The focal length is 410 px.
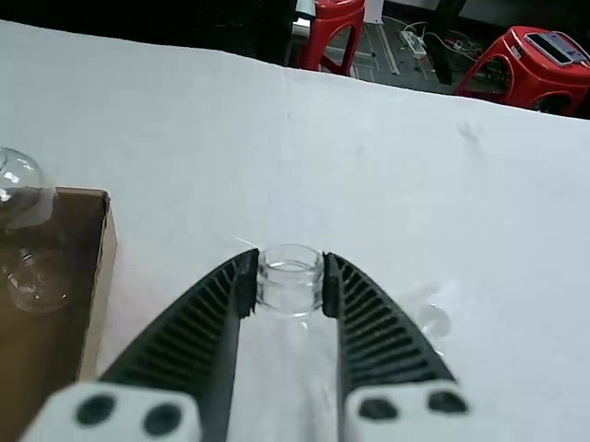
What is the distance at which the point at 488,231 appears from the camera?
38.6 centimetres

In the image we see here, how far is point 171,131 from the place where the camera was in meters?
0.360

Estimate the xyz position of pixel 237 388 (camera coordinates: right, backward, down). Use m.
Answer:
(-0.038, -0.239, 0.096)

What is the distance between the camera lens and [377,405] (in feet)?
0.252

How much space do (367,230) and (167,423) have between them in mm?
283

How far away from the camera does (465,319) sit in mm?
314

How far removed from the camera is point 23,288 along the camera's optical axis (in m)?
0.235

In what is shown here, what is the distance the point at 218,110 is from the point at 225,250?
0.163 metres

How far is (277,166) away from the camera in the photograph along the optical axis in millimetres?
366

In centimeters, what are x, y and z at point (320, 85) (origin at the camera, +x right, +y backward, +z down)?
(1.9, -46.4, -15.2)

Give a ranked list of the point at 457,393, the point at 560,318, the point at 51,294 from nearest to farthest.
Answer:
the point at 457,393
the point at 51,294
the point at 560,318

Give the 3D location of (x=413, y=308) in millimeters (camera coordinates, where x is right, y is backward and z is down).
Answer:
(82, -308, 65)

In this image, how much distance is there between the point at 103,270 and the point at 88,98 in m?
0.204

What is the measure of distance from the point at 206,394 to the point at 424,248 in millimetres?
293

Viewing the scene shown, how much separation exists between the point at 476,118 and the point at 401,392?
0.497 m

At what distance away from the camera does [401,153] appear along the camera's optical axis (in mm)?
426

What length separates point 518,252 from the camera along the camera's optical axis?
380 millimetres

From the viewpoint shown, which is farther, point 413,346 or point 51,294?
point 51,294

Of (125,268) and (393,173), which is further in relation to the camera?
(393,173)

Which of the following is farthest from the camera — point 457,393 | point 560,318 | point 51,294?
point 560,318

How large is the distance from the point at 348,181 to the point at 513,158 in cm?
22.4

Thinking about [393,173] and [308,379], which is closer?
[308,379]

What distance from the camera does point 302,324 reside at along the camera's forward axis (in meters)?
0.275
